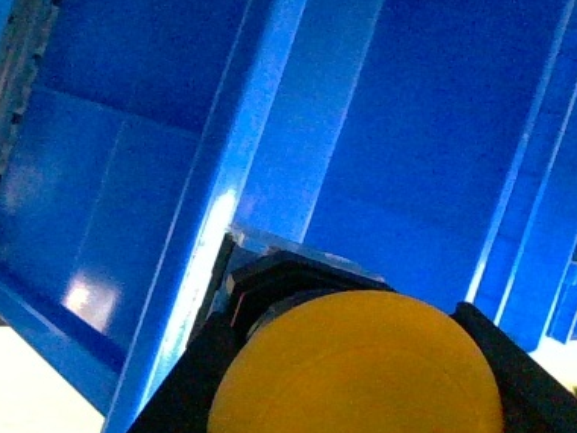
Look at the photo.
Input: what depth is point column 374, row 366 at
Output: about 2.9 inches
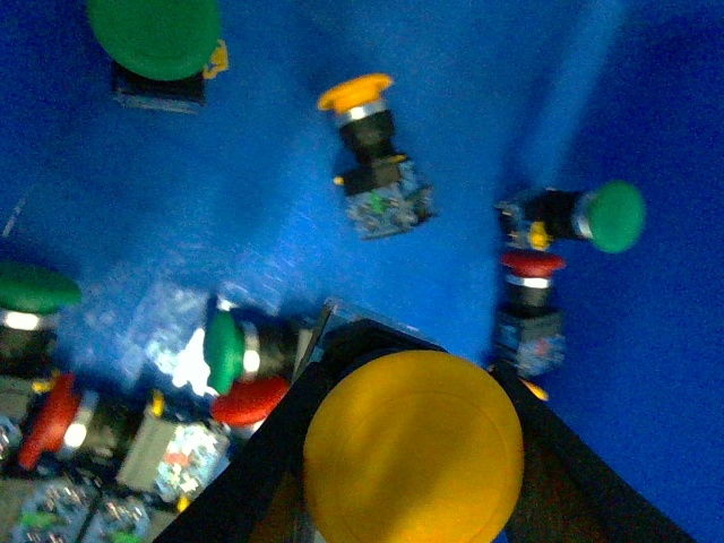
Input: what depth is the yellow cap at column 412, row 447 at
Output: about 2.9 inches
